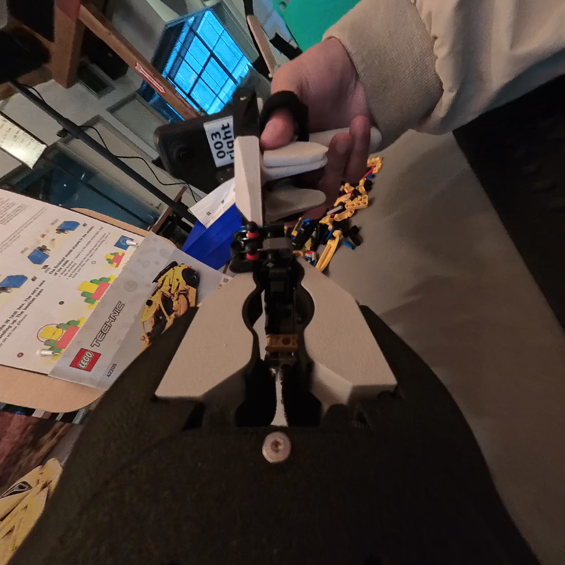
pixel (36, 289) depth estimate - 38.3 centimetres
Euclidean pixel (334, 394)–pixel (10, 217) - 63.3 centimetres
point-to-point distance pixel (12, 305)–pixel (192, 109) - 452.3 centimetres
